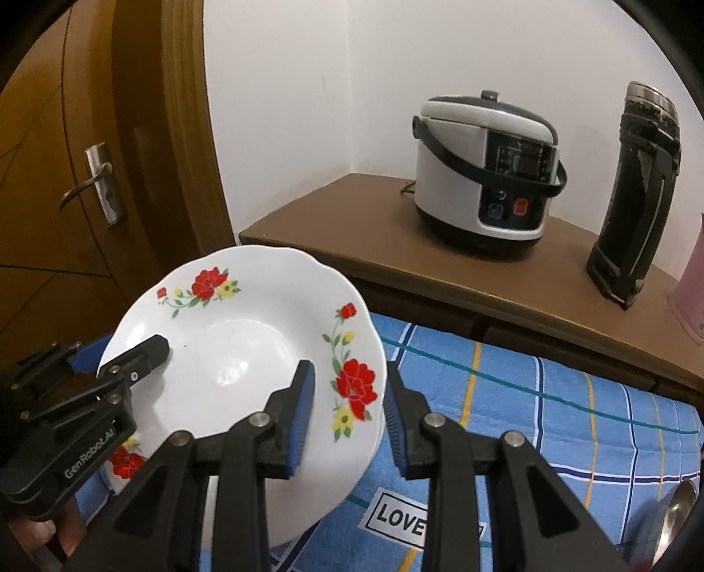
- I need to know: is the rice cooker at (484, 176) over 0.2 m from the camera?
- yes
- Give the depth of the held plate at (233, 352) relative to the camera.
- approx. 0.148 m
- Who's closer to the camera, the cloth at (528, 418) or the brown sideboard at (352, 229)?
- the cloth
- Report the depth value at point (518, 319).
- approx. 0.263 m
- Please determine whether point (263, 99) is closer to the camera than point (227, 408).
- no
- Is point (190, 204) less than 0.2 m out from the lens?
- no
